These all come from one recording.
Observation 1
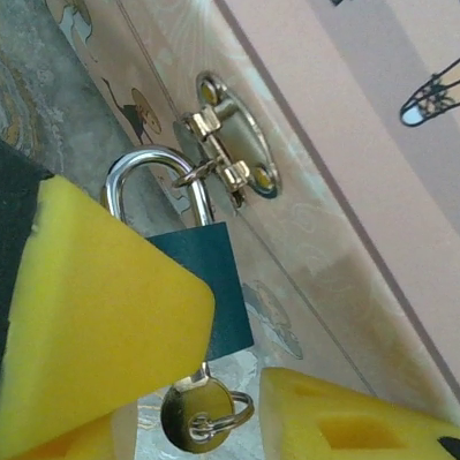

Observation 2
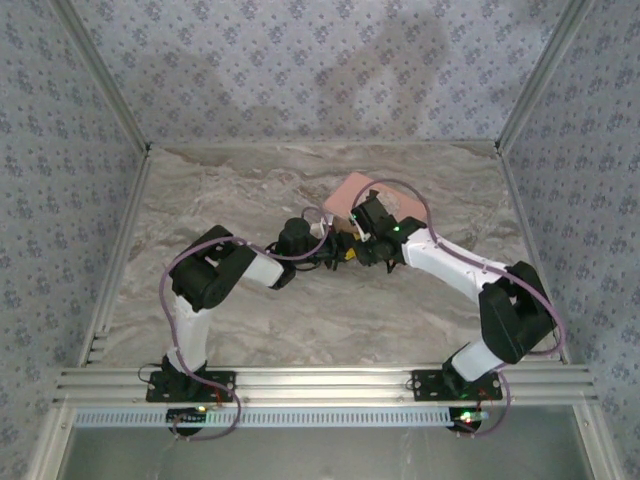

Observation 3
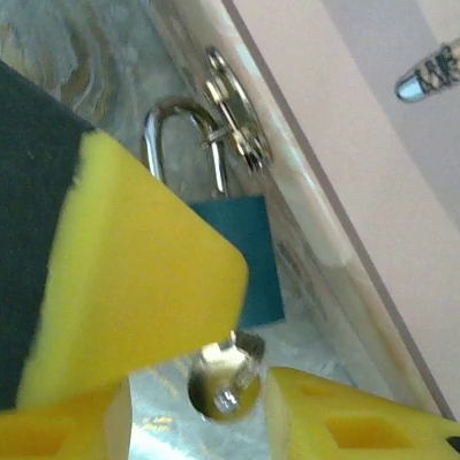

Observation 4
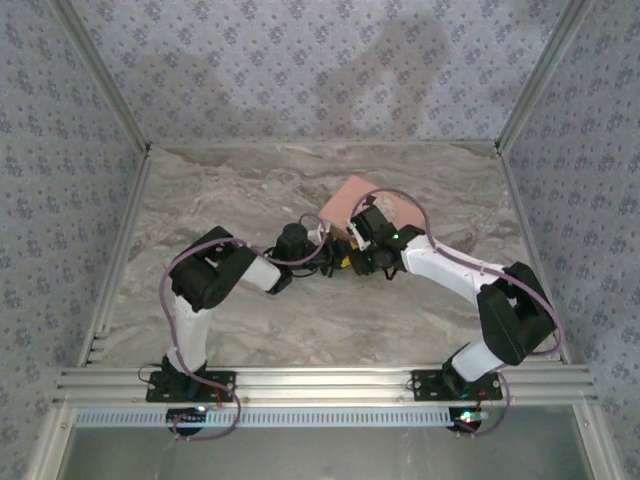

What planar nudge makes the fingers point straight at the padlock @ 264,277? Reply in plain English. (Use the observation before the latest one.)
Approximately 1.2 cm right and 2.6 cm up.
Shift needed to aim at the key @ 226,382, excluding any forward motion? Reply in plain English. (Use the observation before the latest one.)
Correction is 0.5 cm right and 0.5 cm up.
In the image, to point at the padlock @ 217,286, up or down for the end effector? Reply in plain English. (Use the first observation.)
Up, as the camera sees it.
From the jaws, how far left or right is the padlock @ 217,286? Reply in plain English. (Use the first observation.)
Should be 0.4 cm right.
